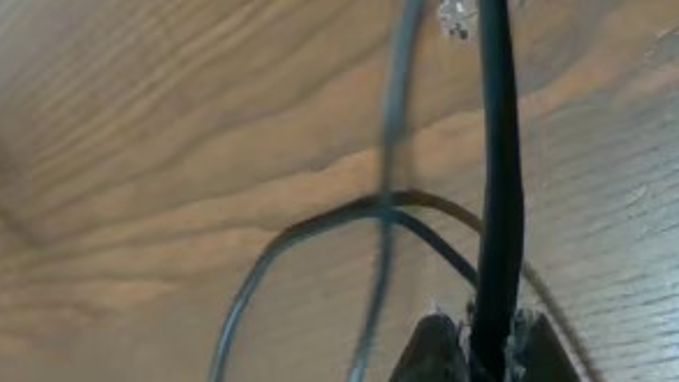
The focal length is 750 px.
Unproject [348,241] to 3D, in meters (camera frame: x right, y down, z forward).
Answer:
(0.005, 0.019, 0.290)

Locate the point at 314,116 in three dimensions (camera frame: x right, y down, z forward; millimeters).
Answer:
(-8, -28, 280)

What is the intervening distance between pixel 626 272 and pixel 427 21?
0.320 feet

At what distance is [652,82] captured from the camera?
18.9 centimetres

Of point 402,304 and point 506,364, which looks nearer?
point 506,364

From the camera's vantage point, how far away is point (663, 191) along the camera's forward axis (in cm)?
19.8

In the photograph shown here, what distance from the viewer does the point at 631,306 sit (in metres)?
0.217

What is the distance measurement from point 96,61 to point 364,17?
16.4 centimetres

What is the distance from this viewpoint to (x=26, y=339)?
51.5 centimetres

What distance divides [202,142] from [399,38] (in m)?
0.119

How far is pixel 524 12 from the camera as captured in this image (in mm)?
208

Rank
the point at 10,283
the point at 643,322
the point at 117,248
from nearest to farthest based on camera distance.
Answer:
the point at 643,322, the point at 117,248, the point at 10,283

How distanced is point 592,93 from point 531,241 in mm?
54

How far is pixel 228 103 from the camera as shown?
1.018 ft

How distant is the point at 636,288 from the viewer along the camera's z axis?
214mm

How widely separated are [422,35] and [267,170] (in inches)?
3.89

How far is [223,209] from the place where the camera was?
1.099 feet

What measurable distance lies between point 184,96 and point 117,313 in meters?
0.152

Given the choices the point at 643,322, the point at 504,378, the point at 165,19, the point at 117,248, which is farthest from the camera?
the point at 117,248

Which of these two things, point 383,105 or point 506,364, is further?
point 383,105

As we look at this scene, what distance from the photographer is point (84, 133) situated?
1.279ft

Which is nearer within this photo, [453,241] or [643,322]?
[643,322]

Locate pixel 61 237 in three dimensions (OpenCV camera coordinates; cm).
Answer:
(-14.6, 2.3, 43.9)
